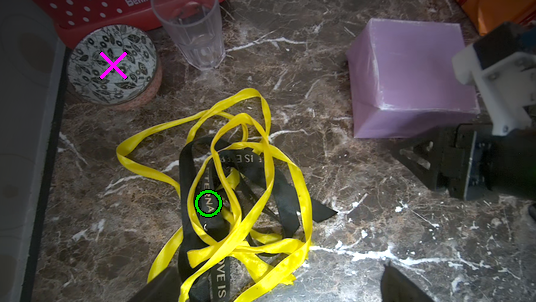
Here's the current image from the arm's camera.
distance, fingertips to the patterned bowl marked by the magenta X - 38.3 centimeters
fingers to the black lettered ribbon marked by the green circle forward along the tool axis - 15.1 centimeters
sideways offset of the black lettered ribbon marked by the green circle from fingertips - Left 9.2 centimeters
